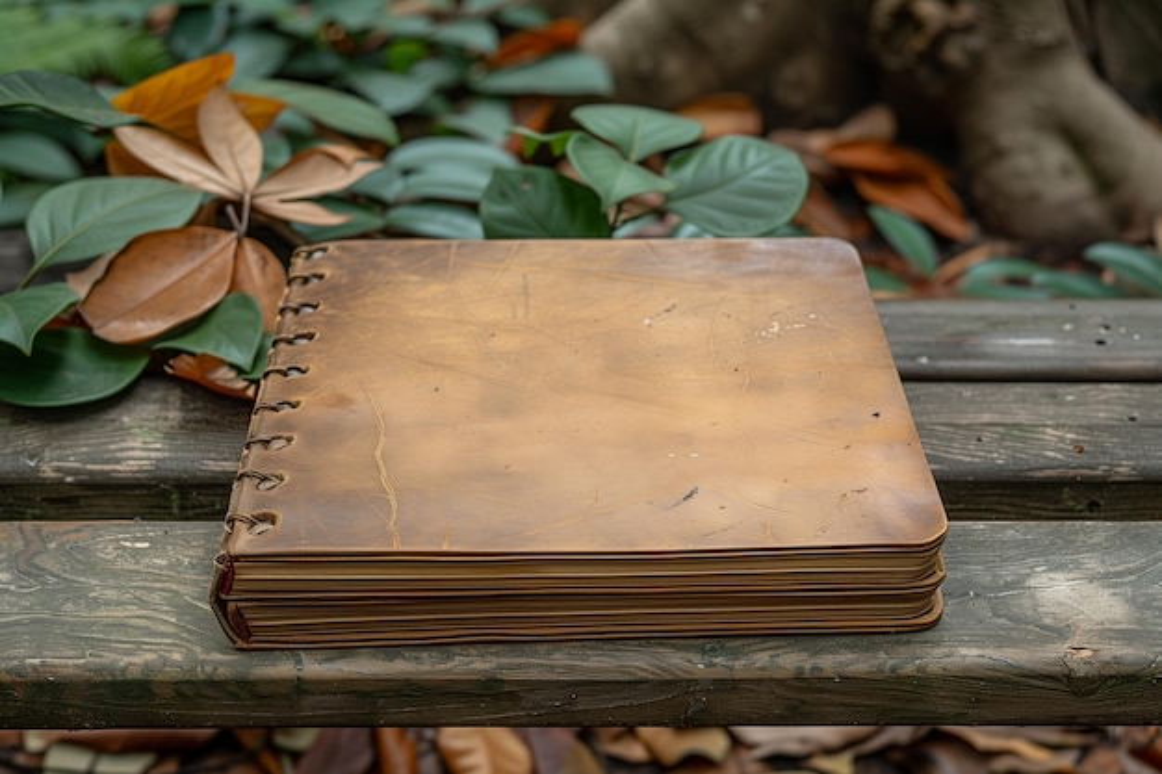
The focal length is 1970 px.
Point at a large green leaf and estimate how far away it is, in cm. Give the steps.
Position in the image: (103, 216)
Endpoints: (28, 236), (199, 192)
Span in the image = sqrt((199 - 28)**2 + (236 - 192)**2) = 177 px
Physical span ~ 8.8 cm
Depth = focal length * physical span / span in the image = 1970 * 8.8 / 177 = 97.9 cm
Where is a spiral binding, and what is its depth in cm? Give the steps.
Position in the image: (279, 407)
Endpoints: (223, 563), (312, 247)
Span in the image = sqrt((312 - 223)**2 + (563 - 247)**2) = 328 px
Physical span ~ 13.2 cm
Depth = focal length * physical span / span in the image = 1970 * 13.2 / 328 = 79.3 cm
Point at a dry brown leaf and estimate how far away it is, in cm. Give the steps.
Position in the image: (160, 283)
Endpoints: (90, 323), (236, 240)
Span in the image = sqrt((236 - 90)**2 + (323 - 240)**2) = 168 px
Physical span ~ 8.2 cm
Depth = focal length * physical span / span in the image = 1970 * 8.2 / 168 = 96.2 cm
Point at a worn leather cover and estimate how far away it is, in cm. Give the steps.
Position in the image: (576, 440)
Endpoints: (247, 451), (916, 435)
Span in the image = sqrt((916 - 247)**2 + (451 - 435)**2) = 669 px
Physical span ~ 27.0 cm
Depth = focal length * physical span / span in the image = 1970 * 27.0 / 669 = 79.5 cm
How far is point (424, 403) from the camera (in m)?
0.814
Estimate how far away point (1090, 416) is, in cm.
92.3
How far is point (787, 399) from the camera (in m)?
0.816
